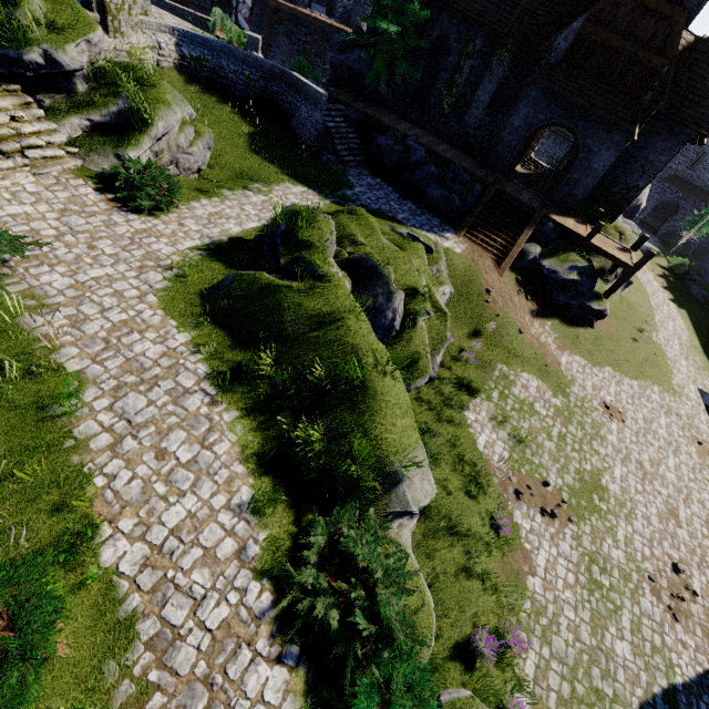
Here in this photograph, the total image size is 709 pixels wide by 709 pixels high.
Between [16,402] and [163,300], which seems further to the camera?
[163,300]

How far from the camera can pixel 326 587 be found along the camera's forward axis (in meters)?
5.83

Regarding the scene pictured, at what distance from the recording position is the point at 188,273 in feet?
30.9

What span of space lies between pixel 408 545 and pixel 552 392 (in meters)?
12.1

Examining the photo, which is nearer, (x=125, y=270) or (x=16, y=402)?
(x=16, y=402)

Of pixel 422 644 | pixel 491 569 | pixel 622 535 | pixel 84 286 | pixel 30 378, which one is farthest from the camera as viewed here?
pixel 622 535

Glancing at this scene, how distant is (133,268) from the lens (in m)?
9.02

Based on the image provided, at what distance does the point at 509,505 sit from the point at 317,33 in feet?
145

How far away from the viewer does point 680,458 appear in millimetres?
16281

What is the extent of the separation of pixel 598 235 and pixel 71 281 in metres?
25.9

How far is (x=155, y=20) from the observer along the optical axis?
1742 cm

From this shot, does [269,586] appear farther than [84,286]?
No

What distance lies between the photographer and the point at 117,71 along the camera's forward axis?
10.8m

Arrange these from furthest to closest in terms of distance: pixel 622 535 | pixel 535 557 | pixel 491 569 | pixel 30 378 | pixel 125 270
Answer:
pixel 622 535 > pixel 535 557 > pixel 491 569 > pixel 125 270 > pixel 30 378

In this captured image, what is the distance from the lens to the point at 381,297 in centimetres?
1185

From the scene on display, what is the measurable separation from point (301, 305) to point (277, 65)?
18.6 m

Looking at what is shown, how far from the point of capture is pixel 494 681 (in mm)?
7941

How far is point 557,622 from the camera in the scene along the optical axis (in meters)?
9.58

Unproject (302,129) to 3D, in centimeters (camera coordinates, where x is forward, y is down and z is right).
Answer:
(2000, -1272, -291)

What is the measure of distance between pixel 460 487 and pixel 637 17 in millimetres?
22954

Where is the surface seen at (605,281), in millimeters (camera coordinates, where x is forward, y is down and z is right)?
(22953, -4698, 16247)

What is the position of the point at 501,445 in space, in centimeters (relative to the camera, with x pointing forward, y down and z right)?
(1307, 337, 541)

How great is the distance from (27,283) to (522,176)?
32039 millimetres
